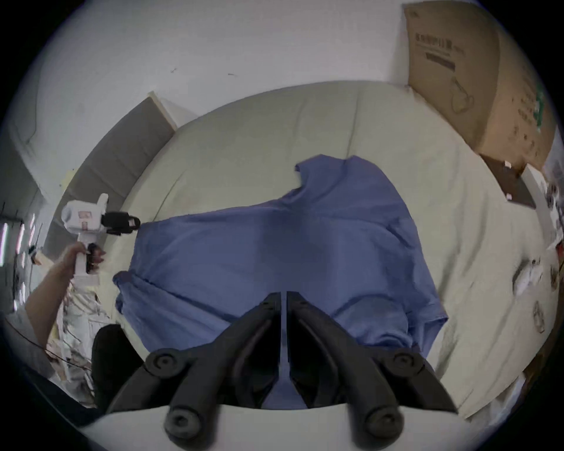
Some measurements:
Input: The surface at (265, 152) is how far from the camera in cm?
Output: 37.8
Input: I want to know how far the surface at (325, 152) is from the camera. Measure in cm.
Output: 32.1
Input: Report the depth value at the surface at (150, 266). Measure in cm.
Output: 30.5
Input: Quick one: depth of the surface at (410, 123) in cm?
Output: 30.8
